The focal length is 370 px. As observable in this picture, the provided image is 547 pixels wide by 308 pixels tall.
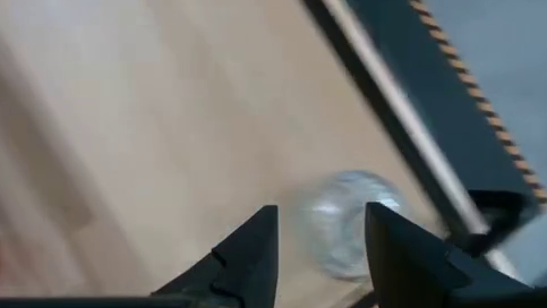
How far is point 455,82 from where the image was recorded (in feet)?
4.260

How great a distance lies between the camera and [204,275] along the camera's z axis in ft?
0.213

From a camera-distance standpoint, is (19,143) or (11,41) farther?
(19,143)

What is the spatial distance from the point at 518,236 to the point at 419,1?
3.028 ft

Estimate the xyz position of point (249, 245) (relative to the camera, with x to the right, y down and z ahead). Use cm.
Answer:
(-0.5, 1.9, 7.8)

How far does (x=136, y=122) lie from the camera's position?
0.864 feet

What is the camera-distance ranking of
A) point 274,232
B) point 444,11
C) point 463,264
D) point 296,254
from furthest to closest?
point 444,11 > point 296,254 > point 274,232 > point 463,264

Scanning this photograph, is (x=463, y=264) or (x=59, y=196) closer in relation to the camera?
(x=463, y=264)

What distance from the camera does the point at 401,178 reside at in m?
0.271

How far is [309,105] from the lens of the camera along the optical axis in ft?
0.893

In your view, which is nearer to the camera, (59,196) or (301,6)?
(301,6)

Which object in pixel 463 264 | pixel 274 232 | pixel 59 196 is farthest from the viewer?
pixel 59 196

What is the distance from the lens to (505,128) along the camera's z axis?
130.8cm

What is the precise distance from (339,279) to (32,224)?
0.326 m

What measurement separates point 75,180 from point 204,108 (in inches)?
8.51

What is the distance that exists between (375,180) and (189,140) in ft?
0.454

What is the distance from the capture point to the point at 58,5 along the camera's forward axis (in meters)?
0.267

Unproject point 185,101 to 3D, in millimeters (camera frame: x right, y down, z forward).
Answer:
(-63, -38, 267)

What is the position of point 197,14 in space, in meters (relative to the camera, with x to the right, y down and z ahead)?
(-0.055, -0.103, 0.273)

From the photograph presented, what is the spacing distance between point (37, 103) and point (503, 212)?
52.4 centimetres

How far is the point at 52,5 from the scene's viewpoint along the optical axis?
26.7cm

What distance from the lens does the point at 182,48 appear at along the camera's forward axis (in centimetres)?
27.0

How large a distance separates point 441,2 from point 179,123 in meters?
1.385
